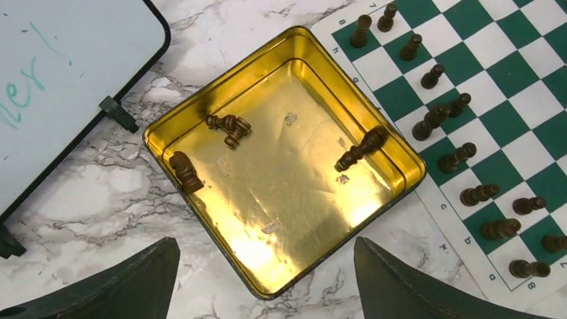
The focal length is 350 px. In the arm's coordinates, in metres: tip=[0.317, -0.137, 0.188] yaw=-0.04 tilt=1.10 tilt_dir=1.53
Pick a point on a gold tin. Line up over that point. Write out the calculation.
Gold tin: at (292, 188)
Going straight down, the gripper lands at: (272, 265)
Offset right in the picture ~ 0.019 m
Offset up in the picture ~ 0.070 m
Picture right, in the arm's axes = (cos(yaw), sin(yaw)) = (cos(-0.04), sin(-0.04)) = (0.999, -0.040)
Picture up, in the arm's axes = (-sin(yaw), cos(yaw)) = (0.040, 0.999)
Move = offset right * picture right + offset up * picture up = 0.019 * (0.999, -0.040) + 0.070 * (0.040, 0.999) = (0.022, 0.069) m
New position = tip + move = (0.317, -0.137) + (0.022, 0.069) = (0.339, -0.068) m
Length of the move = sqrt(0.022**2 + 0.069**2) = 0.072 m
Lined up before moving (within 0.02 m)? 0.072 >= 0.02, so no
